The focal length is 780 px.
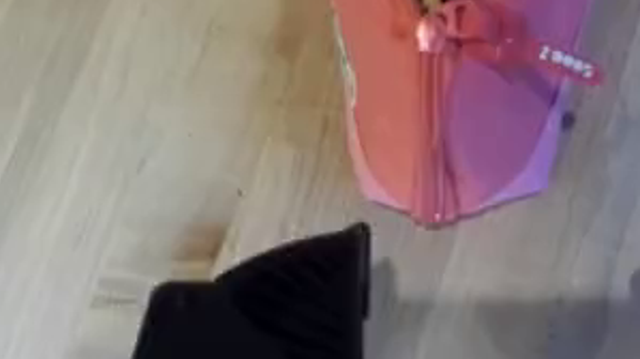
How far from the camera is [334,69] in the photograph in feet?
1.12

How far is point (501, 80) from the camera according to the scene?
9.92 inches

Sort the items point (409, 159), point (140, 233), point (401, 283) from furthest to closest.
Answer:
point (140, 233) → point (401, 283) → point (409, 159)

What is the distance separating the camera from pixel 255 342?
147 mm

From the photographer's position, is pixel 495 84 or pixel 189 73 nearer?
pixel 495 84

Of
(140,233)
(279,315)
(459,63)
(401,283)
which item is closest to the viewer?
(279,315)

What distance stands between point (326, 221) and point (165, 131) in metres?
0.08

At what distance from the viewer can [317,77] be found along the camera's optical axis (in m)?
0.34

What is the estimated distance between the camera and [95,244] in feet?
1.11

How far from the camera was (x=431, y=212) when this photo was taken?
29.0cm

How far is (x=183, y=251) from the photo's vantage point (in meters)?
0.33

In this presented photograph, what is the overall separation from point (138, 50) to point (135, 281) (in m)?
0.10

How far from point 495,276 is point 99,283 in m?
0.17

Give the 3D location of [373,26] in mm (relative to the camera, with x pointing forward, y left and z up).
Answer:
(256, -18, 50)

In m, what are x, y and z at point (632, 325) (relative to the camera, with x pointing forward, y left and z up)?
(0.295, -0.122, -0.057)

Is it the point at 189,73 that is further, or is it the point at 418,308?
the point at 189,73

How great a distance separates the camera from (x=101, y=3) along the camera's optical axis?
36.7cm

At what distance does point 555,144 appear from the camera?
30.5 cm

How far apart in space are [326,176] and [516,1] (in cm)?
11.6

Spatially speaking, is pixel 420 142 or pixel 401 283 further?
pixel 401 283

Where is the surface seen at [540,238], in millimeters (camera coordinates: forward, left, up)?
(309, -89, -24)

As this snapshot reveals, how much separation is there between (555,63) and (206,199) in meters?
0.16
